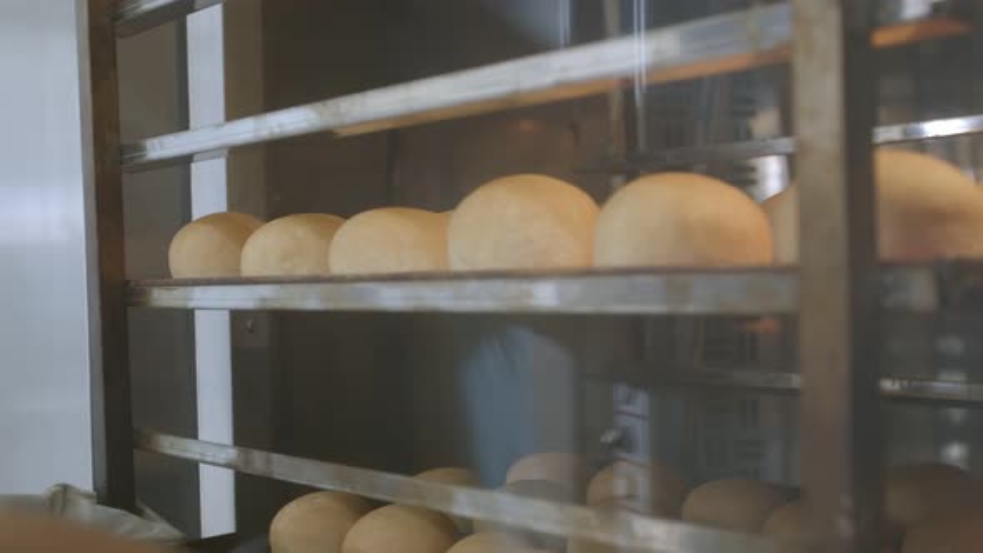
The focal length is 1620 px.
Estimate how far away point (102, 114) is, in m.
2.097
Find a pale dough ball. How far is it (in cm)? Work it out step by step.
Position in the image: (682, 225)
Edge pixels: (598, 224), (770, 229)
Apparent size = sqrt((770 - 598)^2 + (229 - 224)^2) = 172 px
Actual size: about 15.5 cm
Distance from the camera = focal length * actual size / apparent size = 1620 * 15.5 / 172 = 146.0 cm
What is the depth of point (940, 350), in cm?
155.4
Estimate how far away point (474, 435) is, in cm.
216.9
